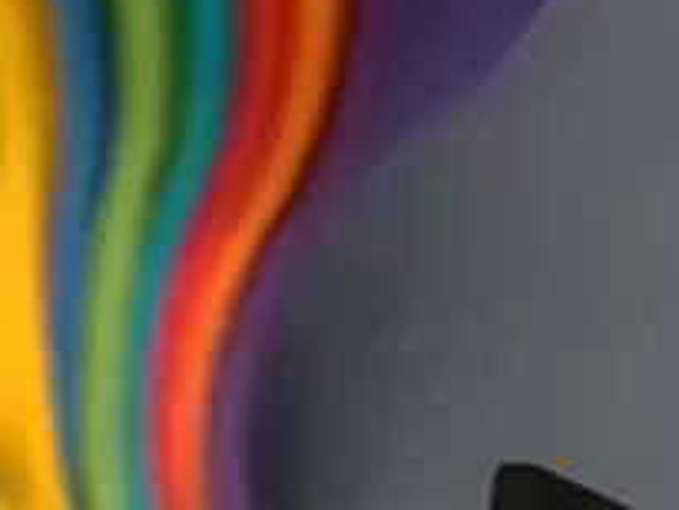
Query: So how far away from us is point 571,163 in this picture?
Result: 0.148 meters
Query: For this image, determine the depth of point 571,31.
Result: 0.147 meters
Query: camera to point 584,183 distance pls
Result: 0.148 meters
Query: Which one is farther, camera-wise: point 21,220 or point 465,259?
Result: Point 465,259
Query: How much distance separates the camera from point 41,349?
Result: 0.102 meters
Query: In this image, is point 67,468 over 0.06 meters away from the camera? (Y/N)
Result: Y
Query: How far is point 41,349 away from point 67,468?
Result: 0.014 meters
